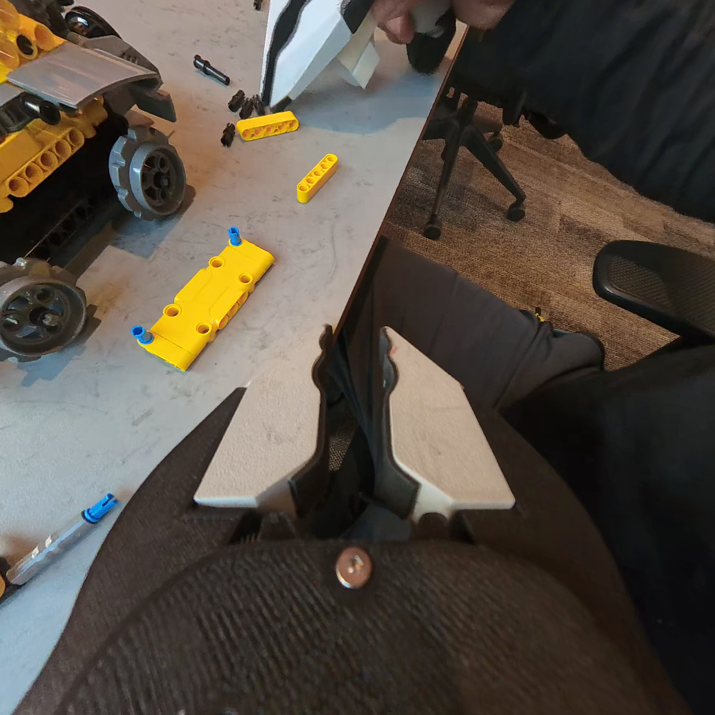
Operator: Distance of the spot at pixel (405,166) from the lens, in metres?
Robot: 0.210
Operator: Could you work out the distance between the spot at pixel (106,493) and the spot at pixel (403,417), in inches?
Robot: 4.7
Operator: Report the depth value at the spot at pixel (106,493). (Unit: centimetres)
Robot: 11.5
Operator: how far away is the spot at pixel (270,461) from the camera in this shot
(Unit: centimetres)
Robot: 7.2
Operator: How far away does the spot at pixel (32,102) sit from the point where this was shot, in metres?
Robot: 0.106
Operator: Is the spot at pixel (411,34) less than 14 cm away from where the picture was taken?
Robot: no
